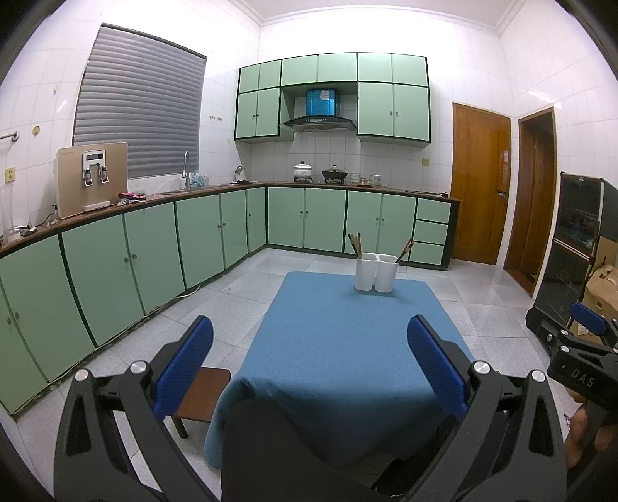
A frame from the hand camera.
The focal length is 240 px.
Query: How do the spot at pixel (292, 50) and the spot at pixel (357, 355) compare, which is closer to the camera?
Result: It's the spot at pixel (357, 355).
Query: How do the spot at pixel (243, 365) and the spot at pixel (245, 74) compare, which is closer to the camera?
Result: It's the spot at pixel (243, 365).
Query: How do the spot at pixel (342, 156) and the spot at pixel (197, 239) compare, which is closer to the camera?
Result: It's the spot at pixel (197, 239).
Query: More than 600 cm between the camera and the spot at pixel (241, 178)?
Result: No.
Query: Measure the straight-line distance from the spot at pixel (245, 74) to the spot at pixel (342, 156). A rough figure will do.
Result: I get 172 cm.
